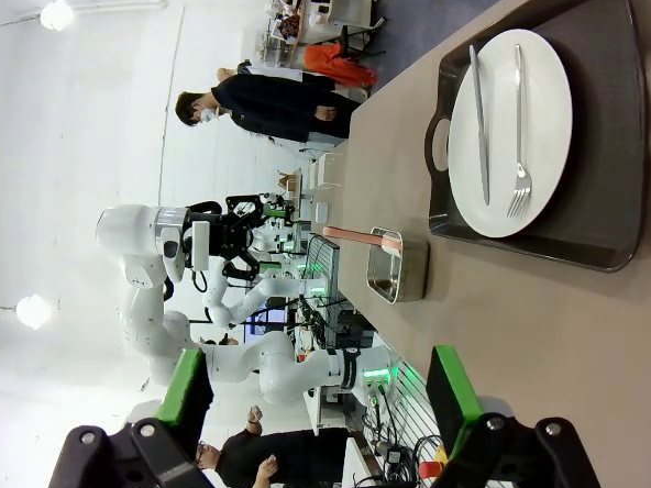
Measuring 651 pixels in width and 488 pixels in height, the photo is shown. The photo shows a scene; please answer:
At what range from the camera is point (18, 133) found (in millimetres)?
3591

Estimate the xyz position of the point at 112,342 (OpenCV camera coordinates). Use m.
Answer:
(-2.528, 1.156, 4.173)

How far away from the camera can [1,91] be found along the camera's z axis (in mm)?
3441

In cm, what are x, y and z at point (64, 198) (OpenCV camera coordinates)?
(-297.5, -53.5, 385.4)

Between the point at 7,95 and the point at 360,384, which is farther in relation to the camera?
the point at 7,95

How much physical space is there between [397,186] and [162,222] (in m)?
0.492

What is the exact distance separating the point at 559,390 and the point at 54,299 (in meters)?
4.990

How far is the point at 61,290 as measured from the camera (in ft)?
12.922

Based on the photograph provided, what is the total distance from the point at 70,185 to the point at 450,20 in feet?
13.532

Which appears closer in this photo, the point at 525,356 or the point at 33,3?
the point at 525,356

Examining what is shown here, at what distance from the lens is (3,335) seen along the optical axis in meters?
3.732

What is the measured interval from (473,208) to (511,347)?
0.190 metres

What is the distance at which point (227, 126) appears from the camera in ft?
13.881

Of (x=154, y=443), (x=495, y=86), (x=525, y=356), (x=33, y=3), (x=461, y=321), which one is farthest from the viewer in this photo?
(x=33, y=3)

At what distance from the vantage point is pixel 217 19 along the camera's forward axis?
4062mm

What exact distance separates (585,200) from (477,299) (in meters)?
0.229

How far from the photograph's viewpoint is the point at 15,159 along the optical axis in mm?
3615

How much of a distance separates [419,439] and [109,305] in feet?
13.854

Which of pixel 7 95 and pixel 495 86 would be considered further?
pixel 7 95

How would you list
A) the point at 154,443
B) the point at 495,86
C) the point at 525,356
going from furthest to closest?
the point at 495,86
the point at 525,356
the point at 154,443

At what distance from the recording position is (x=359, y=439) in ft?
4.553

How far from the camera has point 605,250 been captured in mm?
298

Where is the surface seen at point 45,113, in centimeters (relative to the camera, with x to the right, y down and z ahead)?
(-326.6, -154.1, 367.8)
